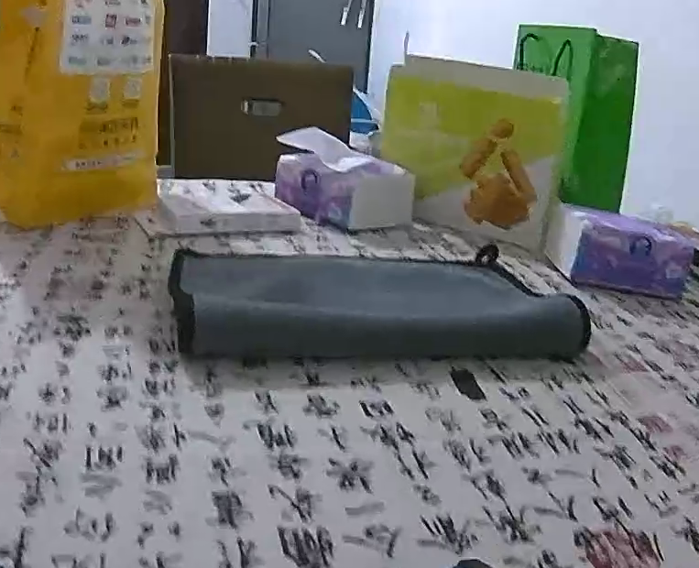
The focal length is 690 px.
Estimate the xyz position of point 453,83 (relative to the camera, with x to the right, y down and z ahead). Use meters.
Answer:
(0.124, -0.230, 0.759)

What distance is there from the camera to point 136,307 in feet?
1.54

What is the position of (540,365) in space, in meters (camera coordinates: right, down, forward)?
(0.132, 0.052, 0.459)

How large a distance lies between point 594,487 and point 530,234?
0.47m

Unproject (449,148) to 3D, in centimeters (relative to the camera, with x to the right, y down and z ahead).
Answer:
(11.7, -15.7, 77.8)

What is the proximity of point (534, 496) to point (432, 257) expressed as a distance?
1.269ft

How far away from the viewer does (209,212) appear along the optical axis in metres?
0.66

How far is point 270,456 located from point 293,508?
0.137ft

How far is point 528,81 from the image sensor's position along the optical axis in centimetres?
73.9

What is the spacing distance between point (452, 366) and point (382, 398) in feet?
0.24

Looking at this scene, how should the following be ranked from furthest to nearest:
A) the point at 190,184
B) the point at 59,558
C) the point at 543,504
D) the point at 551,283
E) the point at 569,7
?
the point at 569,7 > the point at 190,184 > the point at 551,283 > the point at 543,504 > the point at 59,558

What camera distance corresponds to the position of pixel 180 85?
1.39 meters

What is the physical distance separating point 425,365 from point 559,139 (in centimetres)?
40.1

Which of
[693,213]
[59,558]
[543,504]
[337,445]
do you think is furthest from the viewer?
[693,213]

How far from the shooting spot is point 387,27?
9.932 feet

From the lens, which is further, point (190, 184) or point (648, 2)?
point (648, 2)

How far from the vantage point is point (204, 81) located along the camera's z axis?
1.41 metres

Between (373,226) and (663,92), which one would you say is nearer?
(373,226)

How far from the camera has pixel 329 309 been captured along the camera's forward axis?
0.42 m

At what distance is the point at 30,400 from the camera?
0.33m

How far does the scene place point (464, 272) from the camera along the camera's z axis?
59.0 cm

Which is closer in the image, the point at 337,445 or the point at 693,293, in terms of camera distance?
the point at 337,445

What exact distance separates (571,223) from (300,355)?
376 millimetres
